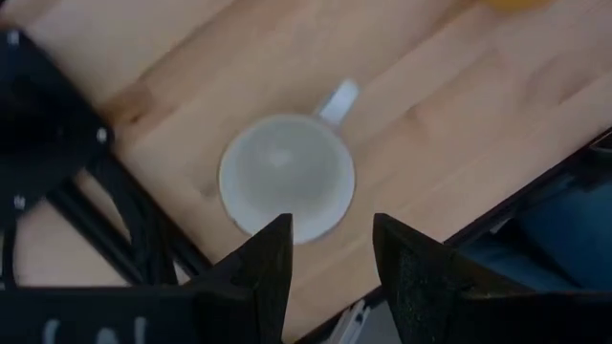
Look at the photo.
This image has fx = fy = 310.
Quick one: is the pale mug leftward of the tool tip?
Yes.
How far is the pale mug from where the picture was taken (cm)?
20.8 centimeters.
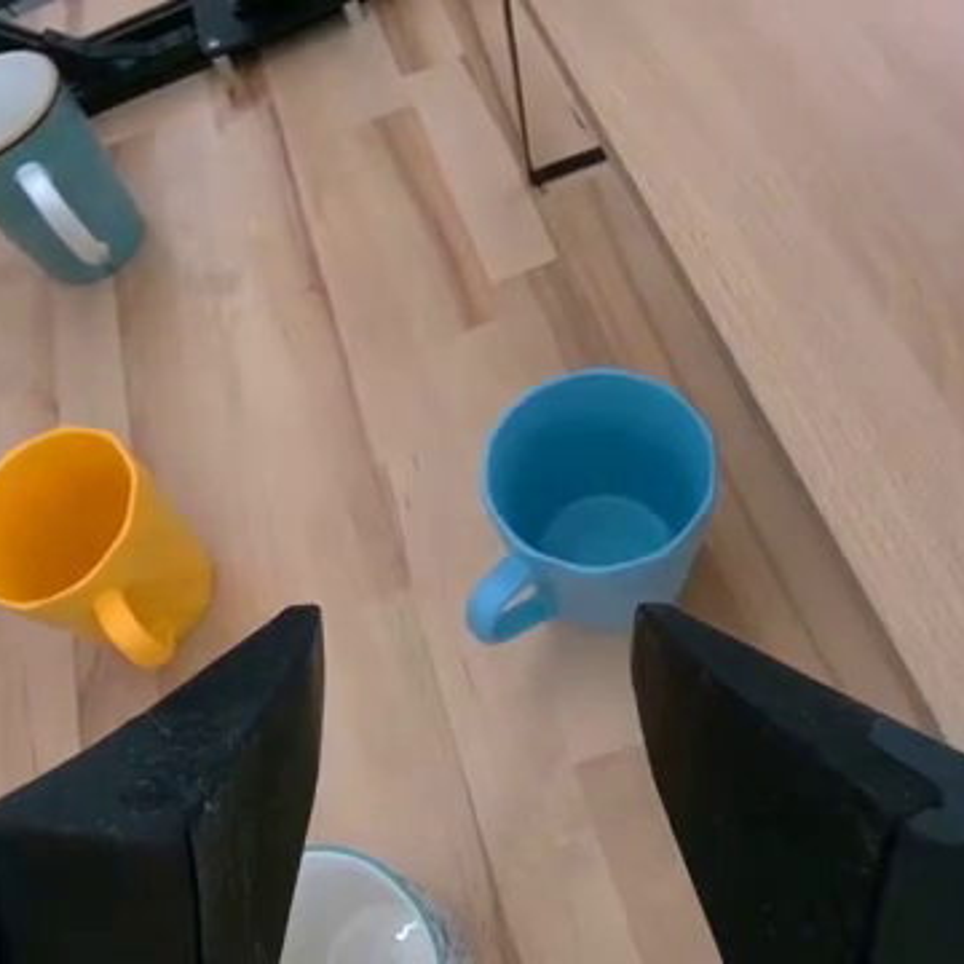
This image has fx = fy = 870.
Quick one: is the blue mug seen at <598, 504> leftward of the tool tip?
No.
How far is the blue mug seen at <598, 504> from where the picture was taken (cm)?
41.6 centimeters.
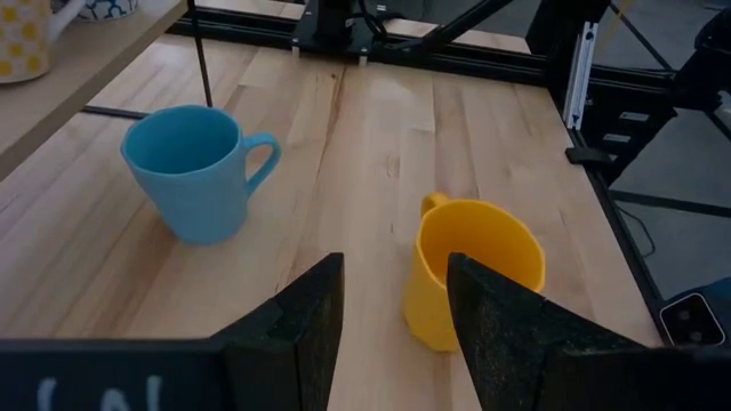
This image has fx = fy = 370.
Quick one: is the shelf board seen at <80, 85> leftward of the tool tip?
Yes.
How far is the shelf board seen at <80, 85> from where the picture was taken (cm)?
23.8 centimeters.
